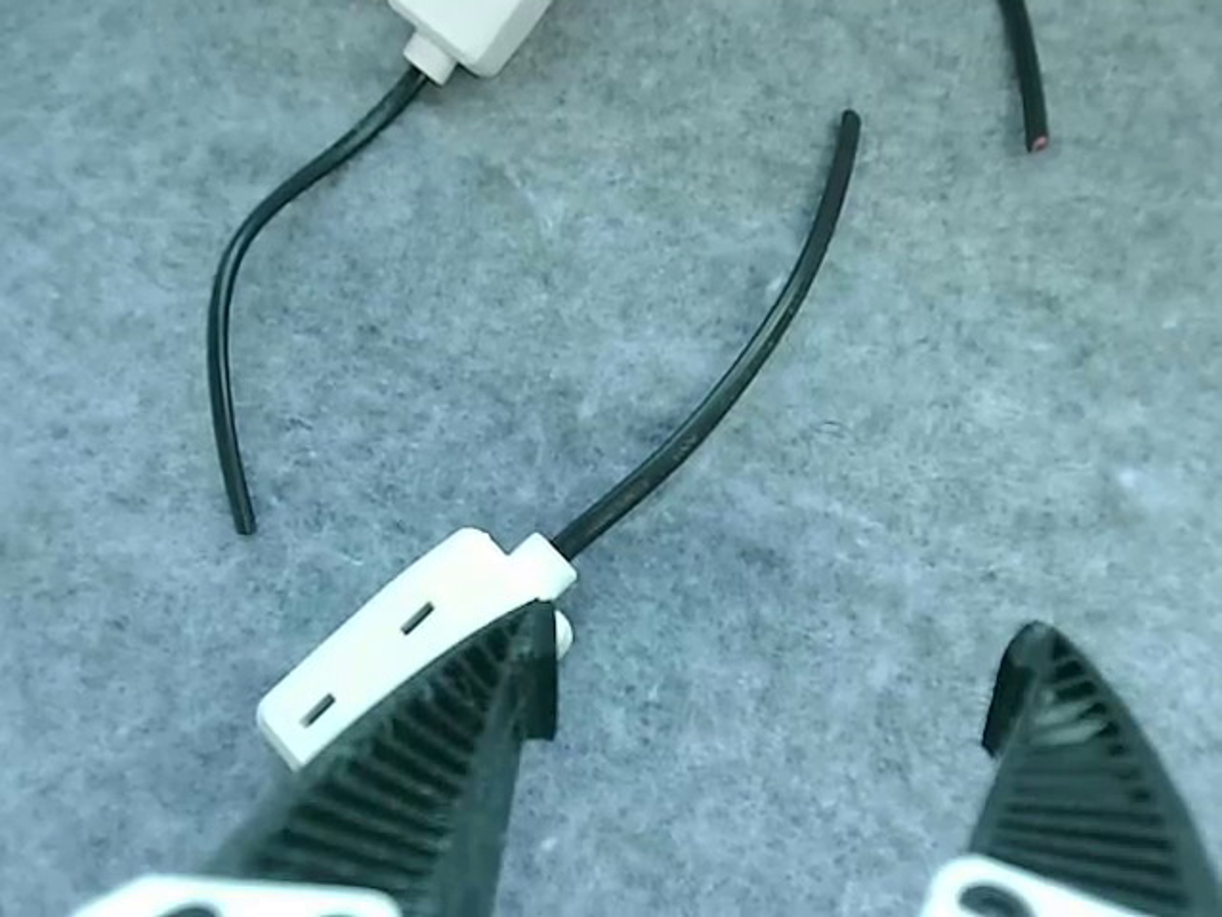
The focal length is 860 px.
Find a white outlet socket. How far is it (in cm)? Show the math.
Position in the image: (405, 644)
Endpoints: (261, 729), (544, 538)
Span in the image = sqrt((544 - 261)^2 + (729 - 538)^2) = 341 px
Physical span ≈ 5.7 cm
Distance = focal length * physical span / span in the image = 860 * 5.7 / 341 = 14.4 cm
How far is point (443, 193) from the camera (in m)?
0.205
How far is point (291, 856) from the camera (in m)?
0.080
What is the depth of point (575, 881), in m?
0.153
